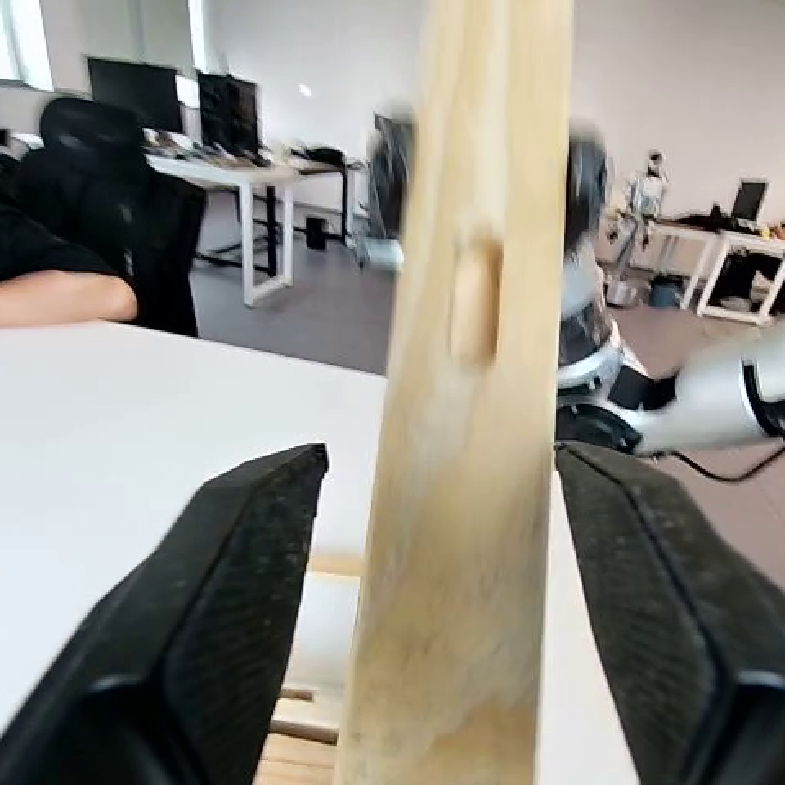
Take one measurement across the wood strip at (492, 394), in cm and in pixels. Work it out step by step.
True span ~ 3.3 cm
Edge pixels: (387, 388), (554, 399)
Apparent span = sqrt((554 - 387)**2 + (399 - 388)**2) = 167 px
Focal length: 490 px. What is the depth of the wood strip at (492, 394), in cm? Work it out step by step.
Distance from the camera = focal length * true span / apparent span = 490 * 3.3 / 167 = 9.7 cm
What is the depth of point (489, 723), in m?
0.090
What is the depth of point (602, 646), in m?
0.076
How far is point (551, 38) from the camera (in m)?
0.112
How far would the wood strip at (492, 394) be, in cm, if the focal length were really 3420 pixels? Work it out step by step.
Distance from the camera = focal length * true span / apparent span = 3420 * 3.3 / 167 = 67.6 cm
